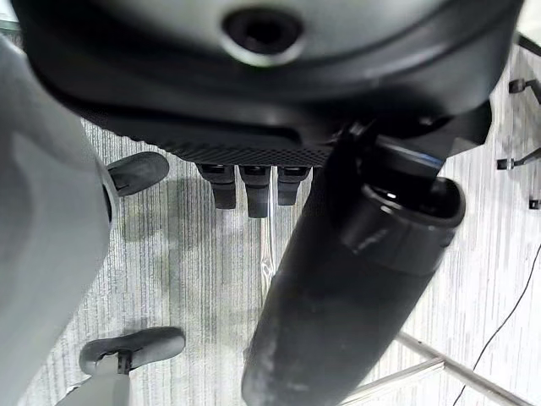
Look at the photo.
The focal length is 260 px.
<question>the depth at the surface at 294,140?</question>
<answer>Close to 2.4 in.</answer>
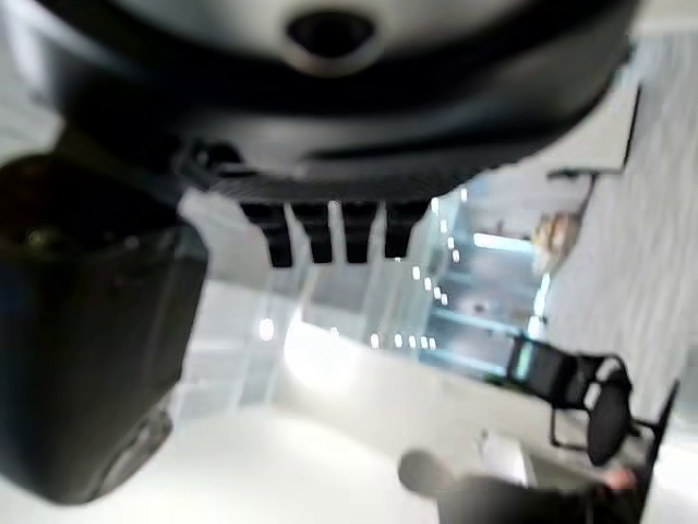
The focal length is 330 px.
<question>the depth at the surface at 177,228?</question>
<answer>Close to 2.6 in.</answer>
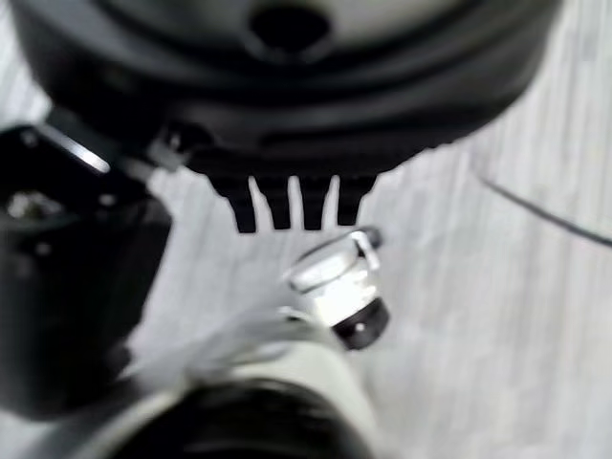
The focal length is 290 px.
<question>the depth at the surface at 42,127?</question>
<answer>Close to 4.2 in.</answer>
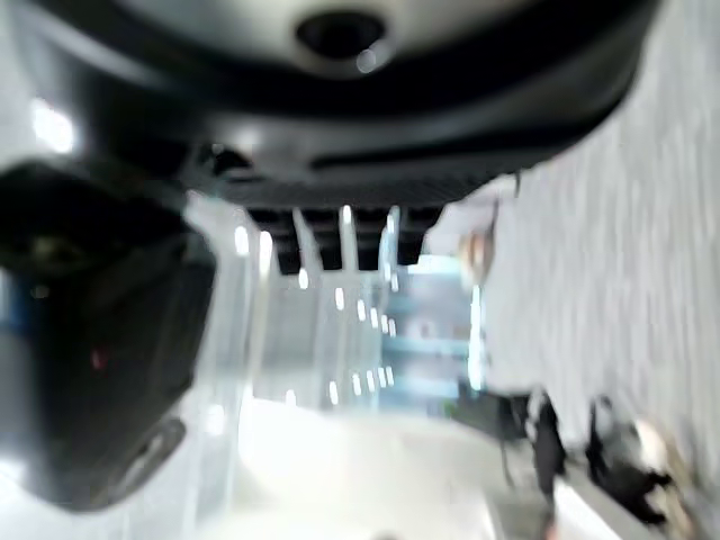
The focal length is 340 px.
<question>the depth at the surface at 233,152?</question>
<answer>Close to 2.3 in.</answer>
